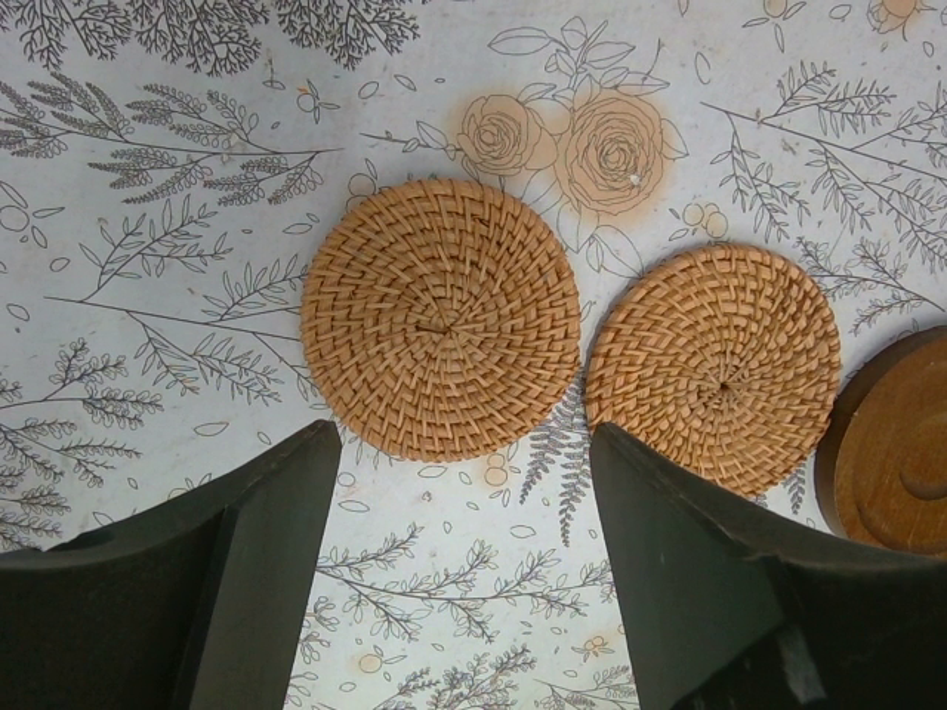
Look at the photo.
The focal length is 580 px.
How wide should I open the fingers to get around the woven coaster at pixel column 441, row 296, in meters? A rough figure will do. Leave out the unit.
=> 0.09
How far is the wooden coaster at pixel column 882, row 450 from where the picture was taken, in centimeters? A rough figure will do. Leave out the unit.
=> 24
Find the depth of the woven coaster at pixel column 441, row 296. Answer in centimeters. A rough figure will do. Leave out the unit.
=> 20
